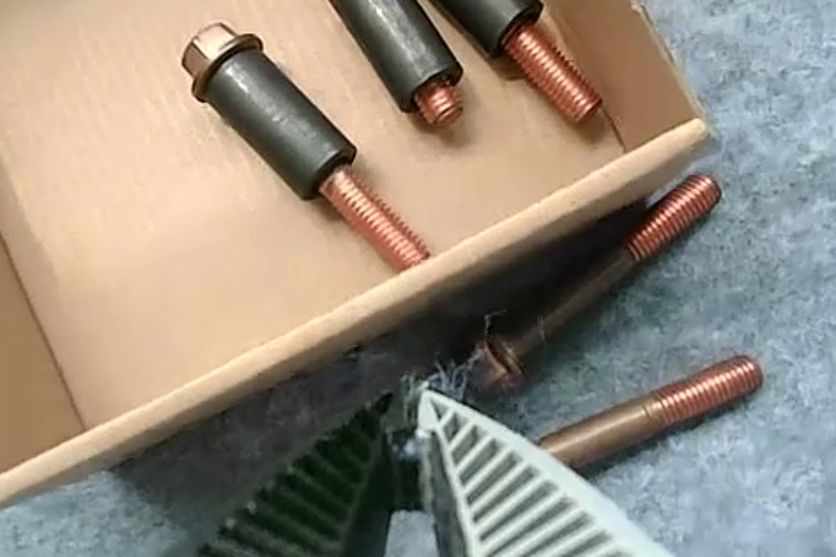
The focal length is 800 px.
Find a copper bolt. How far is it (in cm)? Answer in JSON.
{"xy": [635, 421], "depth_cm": 18.4}
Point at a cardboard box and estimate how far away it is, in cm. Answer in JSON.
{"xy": [108, 271], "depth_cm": 19.7}
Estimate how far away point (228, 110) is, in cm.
18.5
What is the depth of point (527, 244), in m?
0.16
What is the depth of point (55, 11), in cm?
20.5
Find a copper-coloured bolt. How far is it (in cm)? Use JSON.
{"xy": [501, 354], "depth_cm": 18.1}
